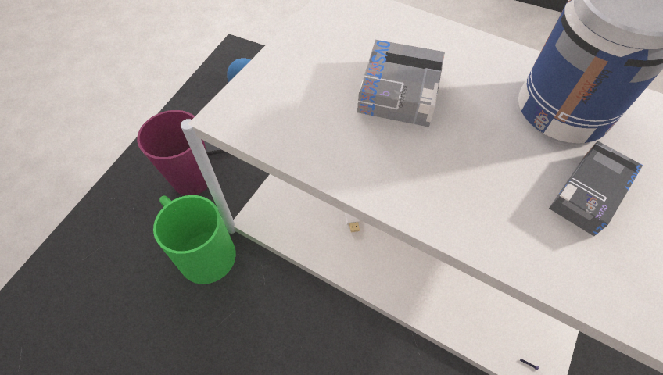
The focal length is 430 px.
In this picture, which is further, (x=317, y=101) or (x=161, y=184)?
(x=161, y=184)

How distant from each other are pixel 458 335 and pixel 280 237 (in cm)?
25.4

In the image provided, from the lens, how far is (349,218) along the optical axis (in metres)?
0.58

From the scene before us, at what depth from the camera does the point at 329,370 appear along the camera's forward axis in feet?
1.64

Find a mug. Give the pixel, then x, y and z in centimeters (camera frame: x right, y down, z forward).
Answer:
(191, 232), at (-18.8, 6.0, 57.1)

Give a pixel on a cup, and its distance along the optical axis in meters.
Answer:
(169,143), 0.601 meters

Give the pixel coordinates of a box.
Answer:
(401, 83)

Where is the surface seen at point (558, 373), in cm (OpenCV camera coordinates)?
(25.8, 21.2, 48.4)

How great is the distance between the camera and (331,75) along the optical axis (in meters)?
0.44

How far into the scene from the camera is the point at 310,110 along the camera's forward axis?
1.364 ft

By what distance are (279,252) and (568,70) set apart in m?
0.39

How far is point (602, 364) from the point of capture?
505 mm

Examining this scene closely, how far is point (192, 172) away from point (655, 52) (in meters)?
0.50

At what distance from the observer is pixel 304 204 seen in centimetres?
60.0

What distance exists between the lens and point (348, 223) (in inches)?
22.70

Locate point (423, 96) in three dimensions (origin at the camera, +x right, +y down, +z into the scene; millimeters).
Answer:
(84, -83, 387)

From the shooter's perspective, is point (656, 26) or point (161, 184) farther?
point (161, 184)

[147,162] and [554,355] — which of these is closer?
[554,355]

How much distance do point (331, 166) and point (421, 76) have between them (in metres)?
0.12

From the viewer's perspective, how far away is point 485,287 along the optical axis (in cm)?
53.8
